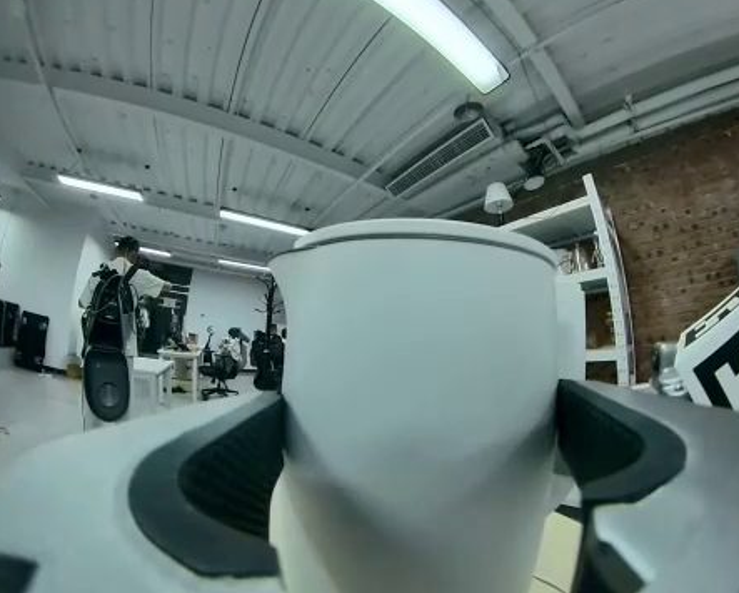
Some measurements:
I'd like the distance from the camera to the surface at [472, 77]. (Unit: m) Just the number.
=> 1.0
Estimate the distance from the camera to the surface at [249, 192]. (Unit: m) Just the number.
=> 3.2
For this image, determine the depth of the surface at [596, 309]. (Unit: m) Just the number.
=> 1.4
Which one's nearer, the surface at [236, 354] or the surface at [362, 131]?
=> surface at [362, 131]
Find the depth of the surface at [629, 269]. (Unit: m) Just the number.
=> 1.2
